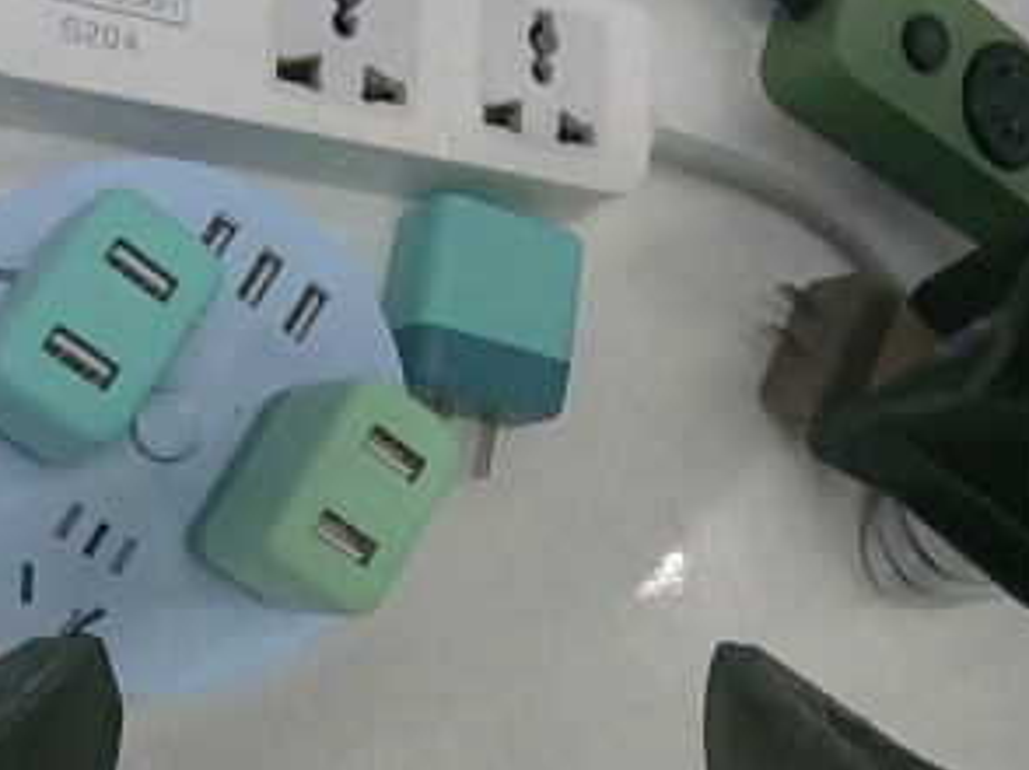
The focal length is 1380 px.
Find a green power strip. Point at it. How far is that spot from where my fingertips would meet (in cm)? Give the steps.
Where the fingertips would meet: pixel (403, 659), depth ≈ 15.0 cm
Green power strip: pixel (908, 75), depth ≈ 36.9 cm
Ahead = object depth - fingertip depth = 36.9 - 15.0 = 21.9 cm
Right of the fingertips ≈ 13.0 cm
Down from the fingertips ≈ -13.4 cm
Distance = √(ahead² + right² + down²) = √(21.9² + 13.0² + (-13.4)²) = 28.8 cm
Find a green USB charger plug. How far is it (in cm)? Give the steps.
Position in the image: (92, 320)
Edge pixels: (17, 280), (160, 375)
Size in the image = √((160 - 17)² + (375 - 280)²) = 172 px
Physical size ≈ 2.7 cm
Depth = focal length × physical size / size in the image = 1380 × 2.7 / 172 = 21.7 cm
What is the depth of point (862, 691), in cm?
39.6
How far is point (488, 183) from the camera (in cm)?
31.4
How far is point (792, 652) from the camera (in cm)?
38.4
